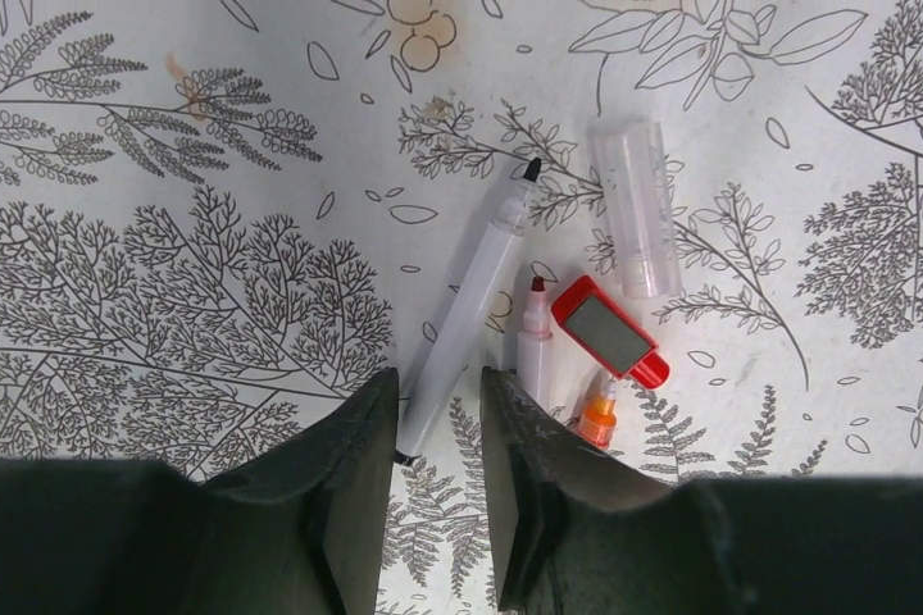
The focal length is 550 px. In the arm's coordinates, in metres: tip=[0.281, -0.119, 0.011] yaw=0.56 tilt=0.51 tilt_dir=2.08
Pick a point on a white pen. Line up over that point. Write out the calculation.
White pen: at (469, 290)
Spot straight below the gripper: (437, 379)
Gap right in the image: about 0.008 m
Gap up in the image: about 0.026 m
Image right, in the arm's axes = (cos(yaw), sin(yaw)) = (cos(0.56), sin(0.56)) = (0.847, 0.531)
Image up, in the arm's axes = (-sin(yaw), cos(yaw)) = (-0.531, 0.847)
Move = gap right * image right + gap up * image up = 0.008 * (0.847, 0.531) + 0.026 * (-0.531, 0.847) = (-0.007, 0.026) m
New position = tip + move = (0.281, -0.119) + (-0.007, 0.026) = (0.274, -0.093) m
Length of the move = sqrt((-0.007)^2 + 0.026^2) = 0.027 m
Lined up already (within 0.02 m)? 0.027 >= 0.02, so no
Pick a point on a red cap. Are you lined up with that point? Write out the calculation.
Red cap: at (609, 338)
Spot straight below the gripper: (437, 379)
Gap right in the image: about 0.041 m
Gap up in the image: about 0.017 m
Image right, in the arm's axes = (cos(yaw), sin(yaw)) = (cos(0.56), sin(0.56)) = (0.847, 0.531)
Image up, in the arm's axes = (-sin(yaw), cos(yaw)) = (-0.531, 0.847)
Move = gap right * image right + gap up * image up = 0.041 * (0.847, 0.531) + 0.017 * (-0.531, 0.847) = (0.026, 0.036) m
New position = tip + move = (0.281, -0.119) + (0.026, 0.036) = (0.307, -0.083) m
Length of the move = sqrt(0.026^2 + 0.036^2) = 0.044 m
Lined up (within 0.02 m)? 0.044 >= 0.02, so no
